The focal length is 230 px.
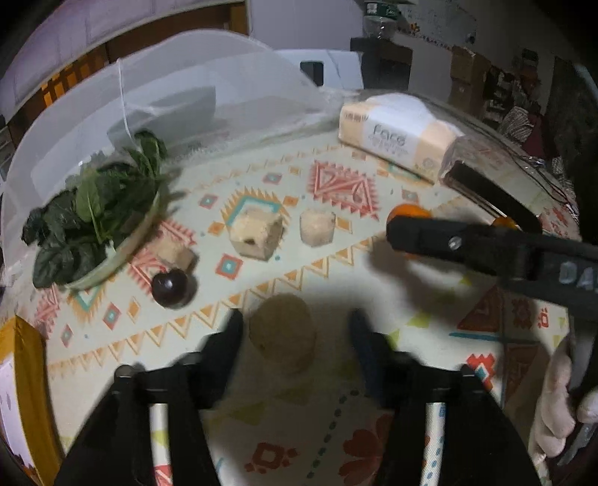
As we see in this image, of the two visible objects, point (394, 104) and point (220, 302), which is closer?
point (220, 302)

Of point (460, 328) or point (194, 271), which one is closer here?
point (460, 328)

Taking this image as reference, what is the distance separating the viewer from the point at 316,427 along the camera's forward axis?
98 millimetres

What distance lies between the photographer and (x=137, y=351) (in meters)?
0.124

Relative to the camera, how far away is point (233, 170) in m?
0.250

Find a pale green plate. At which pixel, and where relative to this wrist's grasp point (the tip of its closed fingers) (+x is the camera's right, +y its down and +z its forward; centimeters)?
(123, 250), offset (-15.2, -3.7, 3.0)

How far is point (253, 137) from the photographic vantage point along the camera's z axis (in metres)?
0.275

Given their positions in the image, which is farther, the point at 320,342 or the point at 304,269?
the point at 304,269

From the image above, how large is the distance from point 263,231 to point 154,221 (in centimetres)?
13.7

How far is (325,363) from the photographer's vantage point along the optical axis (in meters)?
0.122

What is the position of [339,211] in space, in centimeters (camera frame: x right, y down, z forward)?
(3.8, -3.7, 19.8)

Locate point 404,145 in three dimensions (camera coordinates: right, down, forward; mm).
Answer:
(119, -119, 215)

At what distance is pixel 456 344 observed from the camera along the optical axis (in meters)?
0.119

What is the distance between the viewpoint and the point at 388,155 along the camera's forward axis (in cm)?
23.9

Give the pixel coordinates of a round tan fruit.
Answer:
[282, 342]

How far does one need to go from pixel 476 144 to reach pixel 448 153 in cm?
27.6

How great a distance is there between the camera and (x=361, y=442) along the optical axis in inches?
3.56

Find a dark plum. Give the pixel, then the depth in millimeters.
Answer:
(172, 287), 134 millimeters

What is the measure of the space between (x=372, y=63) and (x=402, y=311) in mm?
1498

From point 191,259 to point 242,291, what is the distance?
0.047 metres
